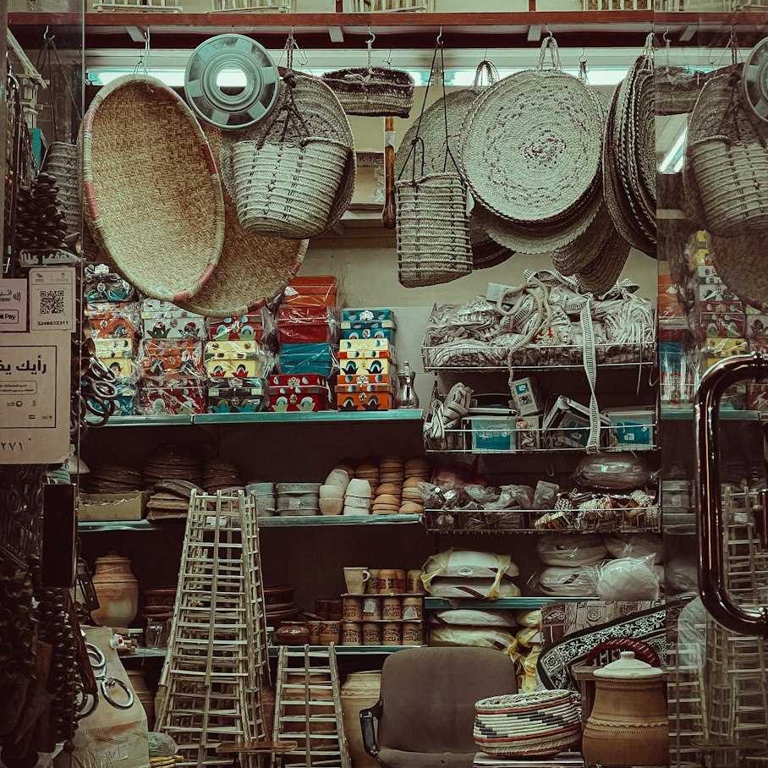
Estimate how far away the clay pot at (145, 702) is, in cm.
687.5
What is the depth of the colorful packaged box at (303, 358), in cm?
700.4
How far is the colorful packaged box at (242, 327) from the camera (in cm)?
696.5
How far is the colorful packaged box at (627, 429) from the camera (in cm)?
672.7
